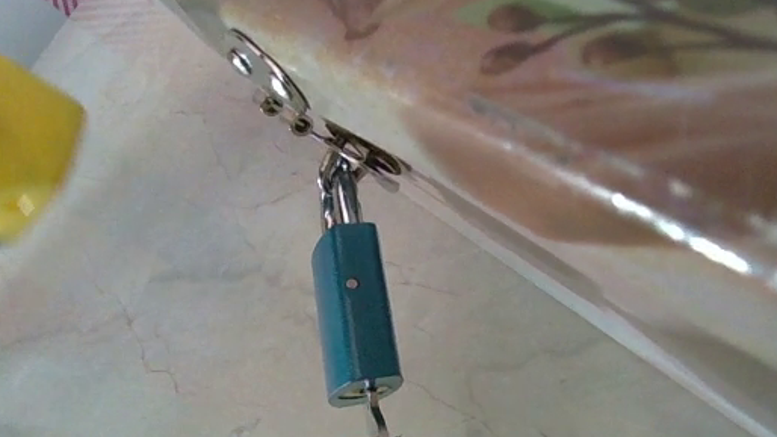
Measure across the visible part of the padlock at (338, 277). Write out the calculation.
Physical size ≈ 1.1 cm
Endpoints: (314, 281), (383, 271)
Size in pixels = √((383 − 314)² + (281 − 271)²) = 70 px
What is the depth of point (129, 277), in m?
0.25
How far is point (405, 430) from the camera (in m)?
0.14
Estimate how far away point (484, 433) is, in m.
0.12
